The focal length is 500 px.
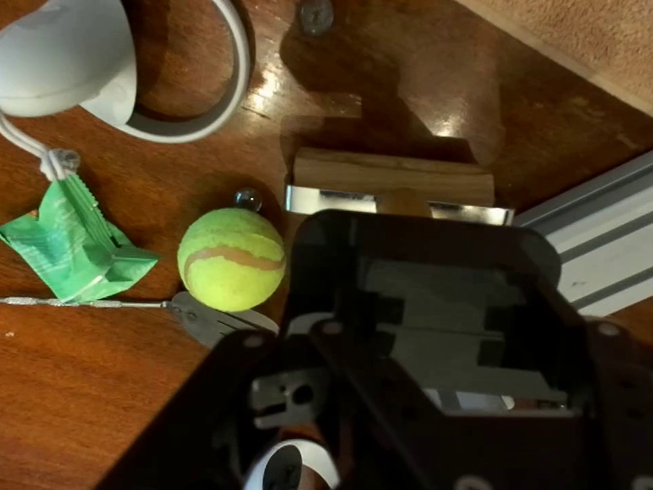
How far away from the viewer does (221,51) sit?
283 millimetres

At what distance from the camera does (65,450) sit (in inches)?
16.66

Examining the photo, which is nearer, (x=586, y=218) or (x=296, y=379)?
(x=296, y=379)

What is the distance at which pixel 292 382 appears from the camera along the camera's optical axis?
11.5 cm

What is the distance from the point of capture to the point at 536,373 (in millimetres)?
147

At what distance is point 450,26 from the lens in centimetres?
28.0

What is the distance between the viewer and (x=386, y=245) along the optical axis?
0.157 m

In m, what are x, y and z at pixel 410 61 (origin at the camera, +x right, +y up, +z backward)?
(0.049, 0.106, -0.288)

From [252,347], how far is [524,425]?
0.192 ft

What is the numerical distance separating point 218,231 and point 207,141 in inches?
2.40

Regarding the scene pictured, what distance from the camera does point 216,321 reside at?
13.69 inches

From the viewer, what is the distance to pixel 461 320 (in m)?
0.148

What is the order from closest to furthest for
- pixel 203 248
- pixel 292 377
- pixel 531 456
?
1. pixel 531 456
2. pixel 292 377
3. pixel 203 248

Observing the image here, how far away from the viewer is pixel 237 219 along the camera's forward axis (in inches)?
11.45

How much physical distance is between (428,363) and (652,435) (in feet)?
0.244

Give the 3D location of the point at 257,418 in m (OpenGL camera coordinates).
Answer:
(-0.016, -0.039, -0.114)

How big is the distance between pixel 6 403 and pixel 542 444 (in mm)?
432

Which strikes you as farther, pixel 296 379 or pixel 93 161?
pixel 93 161

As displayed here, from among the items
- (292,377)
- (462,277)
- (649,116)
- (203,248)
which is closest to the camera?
(292,377)

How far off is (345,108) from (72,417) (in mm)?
325

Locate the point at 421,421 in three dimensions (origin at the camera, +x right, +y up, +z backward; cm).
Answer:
(1.6, -3.0, -8.4)

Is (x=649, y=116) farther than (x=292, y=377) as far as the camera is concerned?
Yes

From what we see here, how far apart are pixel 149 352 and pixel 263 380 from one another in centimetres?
30.0
